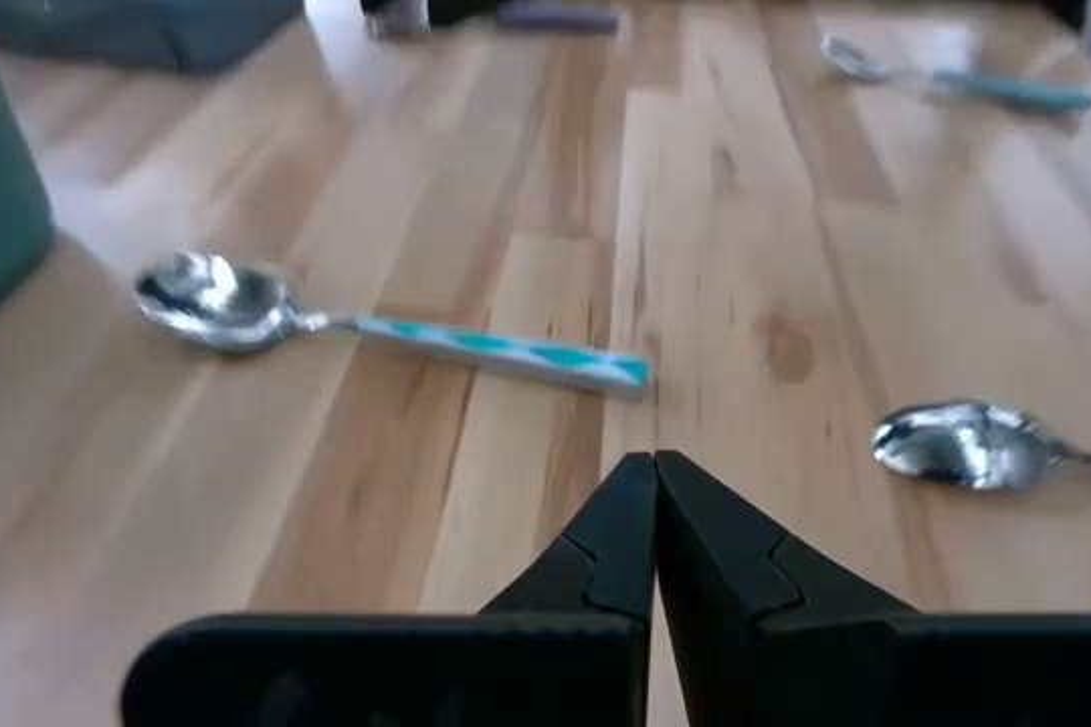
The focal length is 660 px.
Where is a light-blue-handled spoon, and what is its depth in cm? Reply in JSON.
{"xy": [1045, 97], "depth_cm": 37.5}
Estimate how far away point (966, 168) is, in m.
0.331
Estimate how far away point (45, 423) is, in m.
0.201
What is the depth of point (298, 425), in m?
0.205
